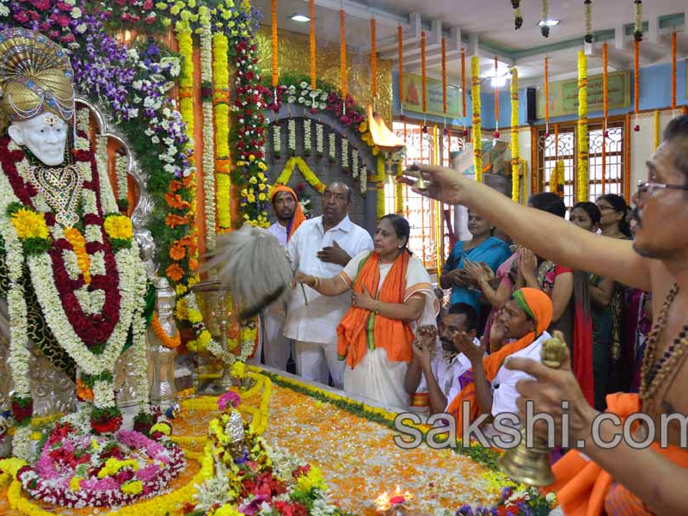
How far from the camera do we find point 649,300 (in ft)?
12.3

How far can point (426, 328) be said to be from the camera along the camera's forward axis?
364cm

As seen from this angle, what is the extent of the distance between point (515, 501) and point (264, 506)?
3.34 feet

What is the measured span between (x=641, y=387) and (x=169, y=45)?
4.44 meters

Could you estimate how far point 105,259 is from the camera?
11.7 ft

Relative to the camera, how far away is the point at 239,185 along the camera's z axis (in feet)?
17.2

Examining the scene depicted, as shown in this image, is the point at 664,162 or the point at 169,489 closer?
the point at 664,162

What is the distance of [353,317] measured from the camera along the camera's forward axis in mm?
4185

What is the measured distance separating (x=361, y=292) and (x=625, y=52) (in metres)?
8.74

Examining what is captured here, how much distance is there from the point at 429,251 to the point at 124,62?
26.7 feet

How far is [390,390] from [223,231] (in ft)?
6.70

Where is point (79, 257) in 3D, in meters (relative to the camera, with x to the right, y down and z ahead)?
(-1.53, 0.00, 3.46)

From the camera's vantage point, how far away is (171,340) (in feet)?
13.1

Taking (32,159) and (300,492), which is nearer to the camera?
(300,492)

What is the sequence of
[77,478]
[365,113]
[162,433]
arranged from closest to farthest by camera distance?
1. [77,478]
2. [162,433]
3. [365,113]

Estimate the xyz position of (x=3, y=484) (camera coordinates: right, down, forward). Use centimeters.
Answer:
(-179, 119, 312)

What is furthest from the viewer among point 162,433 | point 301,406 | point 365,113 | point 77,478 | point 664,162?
point 365,113

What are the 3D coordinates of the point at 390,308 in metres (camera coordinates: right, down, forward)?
(0.31, 0.33, 3.96)

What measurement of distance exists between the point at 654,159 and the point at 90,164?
3.43m

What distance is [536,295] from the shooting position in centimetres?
294

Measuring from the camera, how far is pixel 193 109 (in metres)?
4.88

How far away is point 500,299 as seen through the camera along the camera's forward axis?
364 cm

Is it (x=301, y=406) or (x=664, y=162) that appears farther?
(x=301, y=406)
